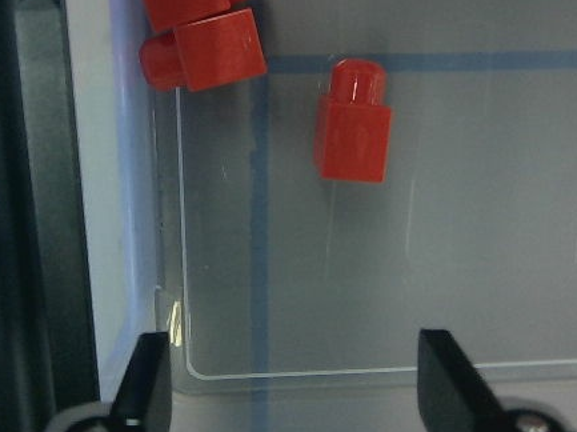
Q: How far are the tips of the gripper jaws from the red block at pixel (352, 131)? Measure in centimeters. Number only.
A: 15.2
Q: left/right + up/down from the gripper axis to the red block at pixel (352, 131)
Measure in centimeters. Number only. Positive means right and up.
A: 3.8, 4.6
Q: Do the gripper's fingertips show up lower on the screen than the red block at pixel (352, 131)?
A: yes
